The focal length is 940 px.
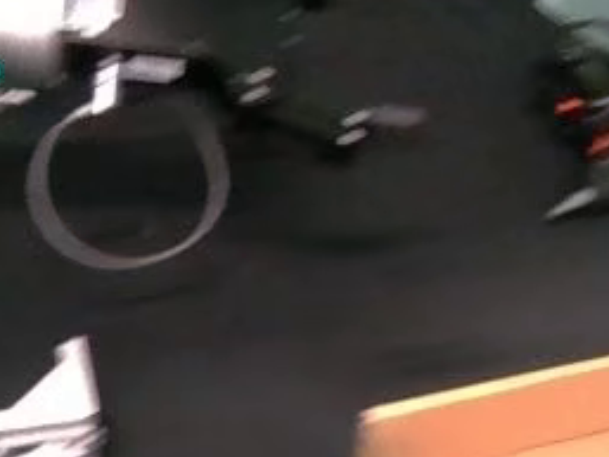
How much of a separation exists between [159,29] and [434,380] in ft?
0.613

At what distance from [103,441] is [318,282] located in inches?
5.44

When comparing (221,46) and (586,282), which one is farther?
(586,282)

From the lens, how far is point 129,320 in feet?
1.359

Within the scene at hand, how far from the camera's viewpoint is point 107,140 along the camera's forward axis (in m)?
0.534

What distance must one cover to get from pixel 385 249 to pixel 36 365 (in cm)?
18.3

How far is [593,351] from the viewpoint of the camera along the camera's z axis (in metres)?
0.429

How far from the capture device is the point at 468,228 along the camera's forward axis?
49.6 cm

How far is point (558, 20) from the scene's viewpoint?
0.711 m

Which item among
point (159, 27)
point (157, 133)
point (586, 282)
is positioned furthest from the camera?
point (157, 133)

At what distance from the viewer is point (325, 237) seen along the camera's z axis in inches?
18.80

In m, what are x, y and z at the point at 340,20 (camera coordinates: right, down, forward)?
(0.024, -0.150, 0.692)

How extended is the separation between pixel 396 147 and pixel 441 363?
0.176 meters

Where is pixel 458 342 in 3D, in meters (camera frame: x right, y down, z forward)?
(0.068, 0.052, 0.426)

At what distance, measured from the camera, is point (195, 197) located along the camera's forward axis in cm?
49.6

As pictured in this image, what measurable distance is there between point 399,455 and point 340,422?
0.040 metres

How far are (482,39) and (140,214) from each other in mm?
312

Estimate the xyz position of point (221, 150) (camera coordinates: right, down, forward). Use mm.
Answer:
(-47, -44, 529)

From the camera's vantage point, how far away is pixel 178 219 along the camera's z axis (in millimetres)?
479

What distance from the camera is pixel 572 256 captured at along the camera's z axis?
0.485 m

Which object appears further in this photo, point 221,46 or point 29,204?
point 29,204

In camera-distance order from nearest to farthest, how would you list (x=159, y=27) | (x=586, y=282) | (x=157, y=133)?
(x=159, y=27), (x=586, y=282), (x=157, y=133)
